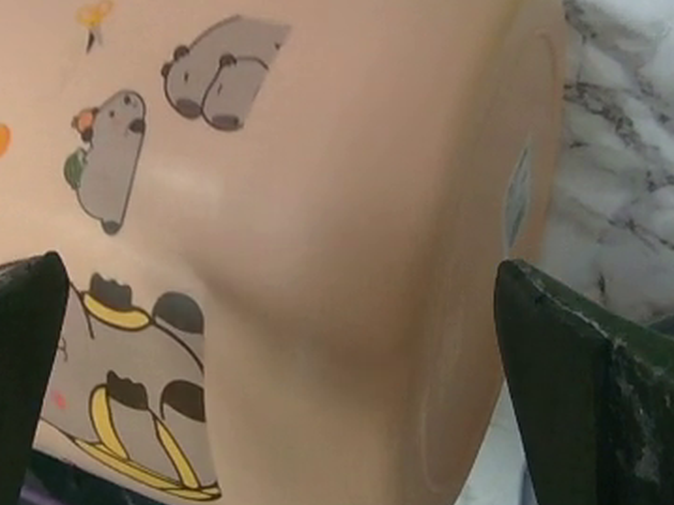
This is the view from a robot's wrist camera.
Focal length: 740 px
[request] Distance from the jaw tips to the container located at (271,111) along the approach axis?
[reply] Close to 0.040 m.
